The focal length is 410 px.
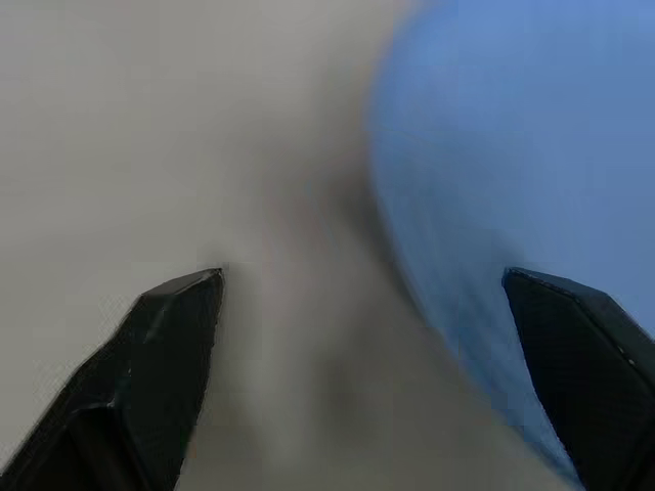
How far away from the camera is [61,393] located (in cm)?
6.1

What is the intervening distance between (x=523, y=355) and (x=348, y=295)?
1.72 inches

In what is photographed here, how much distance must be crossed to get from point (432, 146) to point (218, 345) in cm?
7.8

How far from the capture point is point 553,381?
79 millimetres

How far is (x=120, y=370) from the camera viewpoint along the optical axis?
0.061m

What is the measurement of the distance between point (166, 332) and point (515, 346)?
77 mm

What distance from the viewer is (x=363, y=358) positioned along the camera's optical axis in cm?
9.9

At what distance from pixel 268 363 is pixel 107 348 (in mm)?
40

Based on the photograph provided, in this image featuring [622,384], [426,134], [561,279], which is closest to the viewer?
[622,384]

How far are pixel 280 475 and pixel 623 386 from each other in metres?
0.067

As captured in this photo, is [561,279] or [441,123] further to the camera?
[441,123]

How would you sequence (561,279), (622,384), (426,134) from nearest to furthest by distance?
(622,384), (561,279), (426,134)

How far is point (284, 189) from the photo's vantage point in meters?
0.114

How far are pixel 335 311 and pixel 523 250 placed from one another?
53 mm

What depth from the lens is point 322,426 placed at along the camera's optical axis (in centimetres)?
9.2

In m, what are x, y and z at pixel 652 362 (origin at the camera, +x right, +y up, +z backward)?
(0.049, -0.017, -0.060)

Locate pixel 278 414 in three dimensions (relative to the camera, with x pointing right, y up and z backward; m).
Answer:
(-0.011, -0.039, -0.092)

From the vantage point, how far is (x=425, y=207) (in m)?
0.108

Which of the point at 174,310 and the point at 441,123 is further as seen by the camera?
the point at 441,123

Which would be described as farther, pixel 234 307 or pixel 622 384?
pixel 234 307

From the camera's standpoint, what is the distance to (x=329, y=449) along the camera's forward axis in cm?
9.0

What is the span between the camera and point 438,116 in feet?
0.390

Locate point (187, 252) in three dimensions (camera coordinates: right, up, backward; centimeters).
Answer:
(-3.6, -0.1, -10.4)
